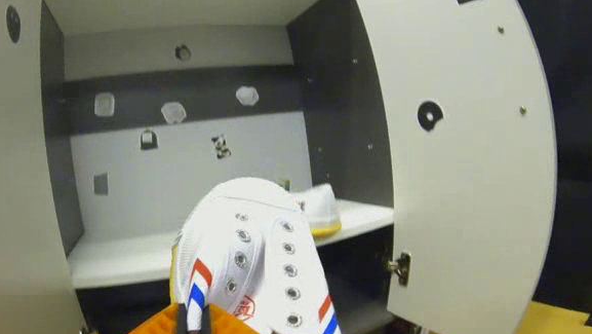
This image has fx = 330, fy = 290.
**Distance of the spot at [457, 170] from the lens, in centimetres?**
37.3cm

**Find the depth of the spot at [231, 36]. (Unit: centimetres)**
59.6cm

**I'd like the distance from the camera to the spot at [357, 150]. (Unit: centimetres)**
55.2cm

